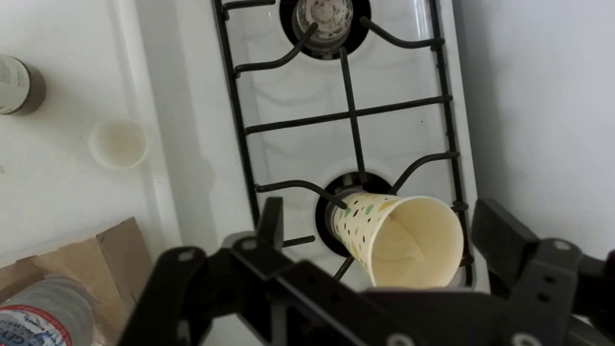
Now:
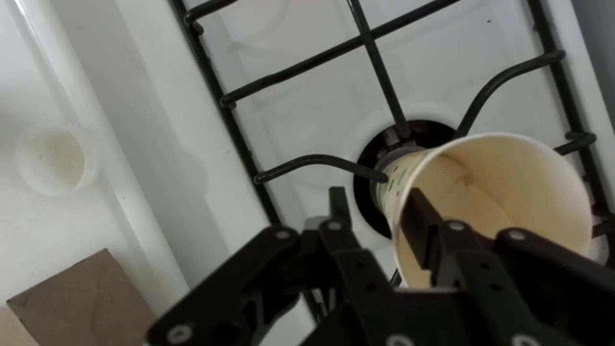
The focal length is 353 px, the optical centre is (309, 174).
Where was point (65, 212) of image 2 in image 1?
[104, 183]
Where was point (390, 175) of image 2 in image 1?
[350, 205]
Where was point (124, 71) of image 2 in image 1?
[172, 88]
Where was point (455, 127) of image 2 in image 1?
[391, 184]
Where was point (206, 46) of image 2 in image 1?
[238, 88]
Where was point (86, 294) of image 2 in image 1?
[126, 245]
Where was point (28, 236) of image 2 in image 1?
[65, 195]
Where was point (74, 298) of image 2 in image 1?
[121, 246]
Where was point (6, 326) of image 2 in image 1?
[88, 253]
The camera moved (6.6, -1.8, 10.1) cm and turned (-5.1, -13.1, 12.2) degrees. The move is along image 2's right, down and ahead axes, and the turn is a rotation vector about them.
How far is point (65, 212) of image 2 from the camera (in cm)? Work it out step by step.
Match in image 1: (104, 183)
Lens distortion: small
Corrected for the turn = (104, 183) rotated by (5.1, 13.1, -12.2) degrees = (203, 183)
Shift in x = 203 - 65 = 138 px
Pixels from centre = 203 - 309 = -106 px
Depth = (focal length · move right - pixels from centre · move ahead) / shift = (353 · 6.6 - (-106) · 10.1) / 138 = (2329.8 - (-1070.6)) / 138 = 3400.4 / 138 = 24.6 cm
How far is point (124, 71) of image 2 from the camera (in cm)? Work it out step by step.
Match in image 1: (172, 88)
Lens distortion: small
Corrected for the turn = (172, 88) rotated by (5.1, 13.1, -12.2) degrees = (239, 82)
Shift in x = 239 - 124 = 115 px
Pixels from centre = 239 - 309 = -70 px
Depth = (focal length · move right - pixels from centre · move ahead) / shift = (353 · 6.6 - (-70) · 10.1) / 115 = (2329.8 - (-707)) / 115 = 3036.8 / 115 = 26.4 cm
